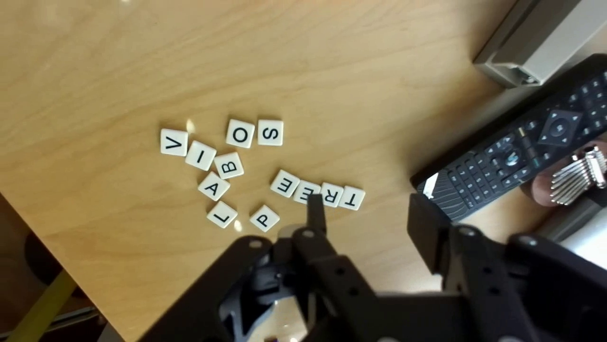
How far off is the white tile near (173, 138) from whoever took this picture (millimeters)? 254mm
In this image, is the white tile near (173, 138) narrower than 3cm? yes
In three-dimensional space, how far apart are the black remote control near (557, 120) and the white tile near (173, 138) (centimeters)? 27.7cm
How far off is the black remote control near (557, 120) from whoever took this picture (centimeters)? 25.0cm
